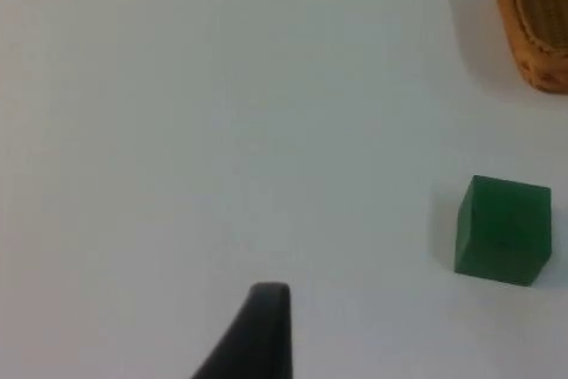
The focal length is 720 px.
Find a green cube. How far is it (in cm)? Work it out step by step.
Pixel: (503, 229)
Opposite edges: (496, 280), (514, 181)
Size in the image = sqrt((514 - 496)^2 + (280 - 181)^2) = 101 px
Physical size ≈ 6.5 cm
Depth = focal length * physical size / size in the image = 720 * 6.5 / 101 = 46.3 cm
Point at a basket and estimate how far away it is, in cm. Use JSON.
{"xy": [543, 59], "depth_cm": 51.5}
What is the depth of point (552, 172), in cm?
53.3
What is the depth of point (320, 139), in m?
0.54
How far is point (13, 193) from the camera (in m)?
0.50
